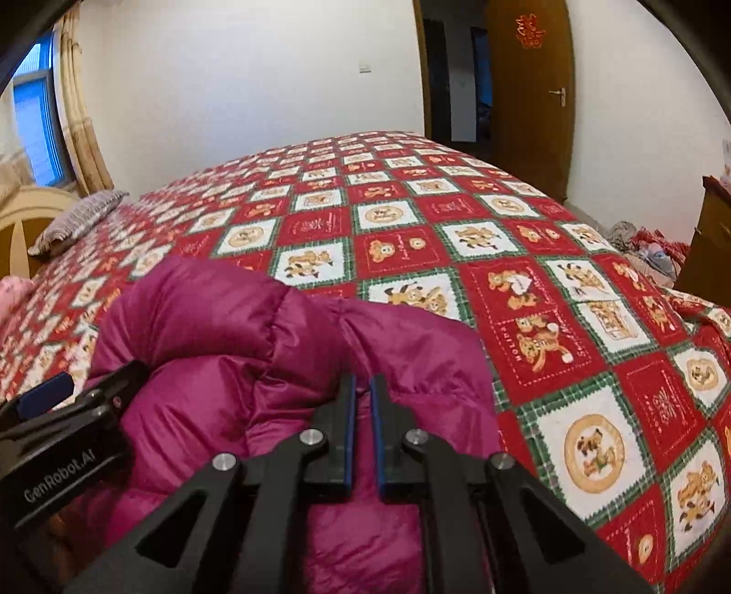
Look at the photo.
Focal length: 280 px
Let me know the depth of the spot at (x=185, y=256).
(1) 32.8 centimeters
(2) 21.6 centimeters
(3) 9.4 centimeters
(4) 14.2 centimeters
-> (1)
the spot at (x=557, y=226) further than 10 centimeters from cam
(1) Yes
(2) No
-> (1)
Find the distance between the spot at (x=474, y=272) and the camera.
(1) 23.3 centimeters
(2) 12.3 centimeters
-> (1)
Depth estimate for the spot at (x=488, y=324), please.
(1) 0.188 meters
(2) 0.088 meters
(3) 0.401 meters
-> (1)
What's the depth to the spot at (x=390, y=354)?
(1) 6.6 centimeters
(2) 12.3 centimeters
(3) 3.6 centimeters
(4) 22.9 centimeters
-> (2)
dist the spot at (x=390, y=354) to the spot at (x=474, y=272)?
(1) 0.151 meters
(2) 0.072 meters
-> (1)
